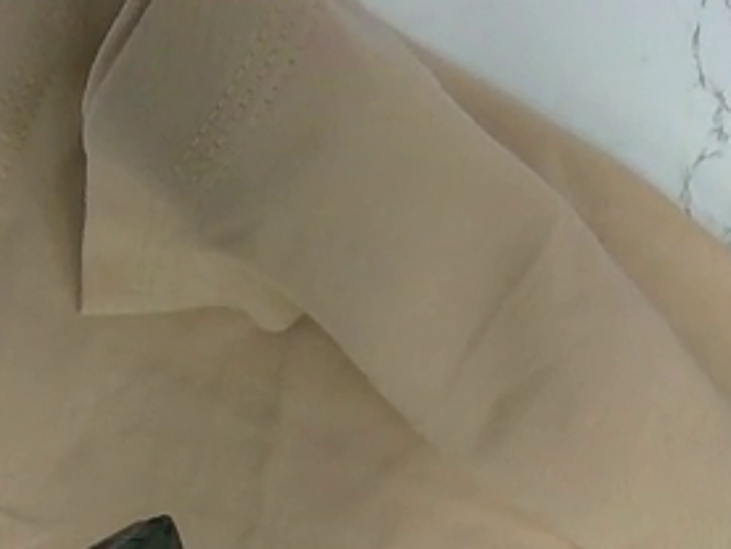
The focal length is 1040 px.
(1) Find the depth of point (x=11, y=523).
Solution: 23.9 centimetres
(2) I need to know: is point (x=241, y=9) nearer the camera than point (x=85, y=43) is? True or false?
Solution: True
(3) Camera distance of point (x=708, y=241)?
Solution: 30.4 centimetres
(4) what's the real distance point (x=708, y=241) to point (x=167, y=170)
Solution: 18.1 centimetres
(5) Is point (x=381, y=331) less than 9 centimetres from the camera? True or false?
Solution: False
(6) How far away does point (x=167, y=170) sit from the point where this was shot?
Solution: 18.5 centimetres
